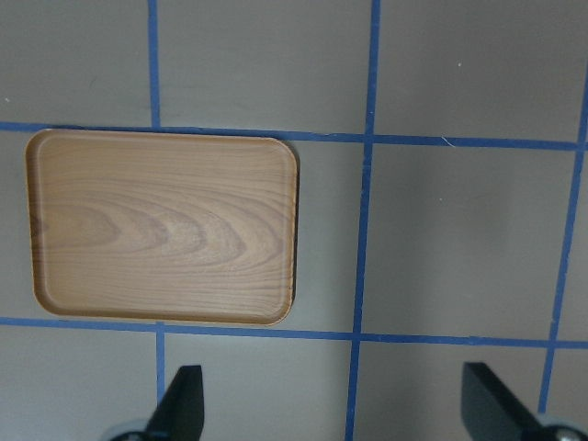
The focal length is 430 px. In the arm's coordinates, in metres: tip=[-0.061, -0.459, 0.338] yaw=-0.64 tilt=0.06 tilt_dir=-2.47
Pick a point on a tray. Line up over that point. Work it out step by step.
Tray: pixel (172, 227)
Where the gripper would land: (311, 223)
Gap right in the image ≈ -0.164 m
Gap up in the image ≈ -0.002 m
Image right, in the arm's axes = (cos(yaw), sin(yaw)) = (cos(-0.64), sin(-0.64)) = (0.802, -0.597)
Image up, in the arm's axes = (-sin(yaw), cos(yaw)) = (0.597, 0.802)
Move = gap right × image right + gap up × image up = -0.164 × (0.802, -0.597) + (-0.002) × (0.597, 0.802) = (-0.133, 0.096) m
Goal = tip + move = (-0.061, -0.459) + (-0.133, 0.096) = (-0.194, -0.363) m
Distance to move = √((-0.133)² + 0.096²) = 0.164 m
Lined up before moving (within 0.02 m)? 0.164 ≥ 0.02, so no
